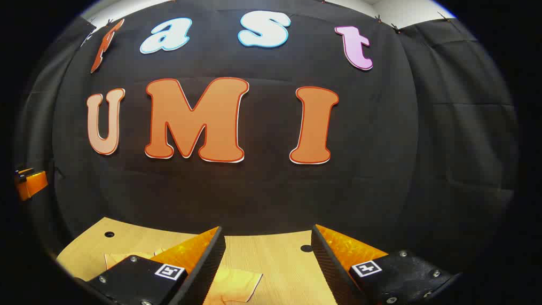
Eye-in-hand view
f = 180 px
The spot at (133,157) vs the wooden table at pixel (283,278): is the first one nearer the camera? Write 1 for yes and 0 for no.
0
